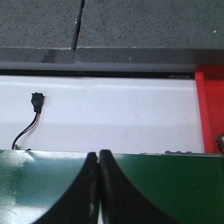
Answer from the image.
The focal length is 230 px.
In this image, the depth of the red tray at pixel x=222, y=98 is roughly 42.6 cm.
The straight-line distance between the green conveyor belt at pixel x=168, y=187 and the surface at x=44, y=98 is 27.7 cm.
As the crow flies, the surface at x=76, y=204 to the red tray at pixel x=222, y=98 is 41.5 cm.
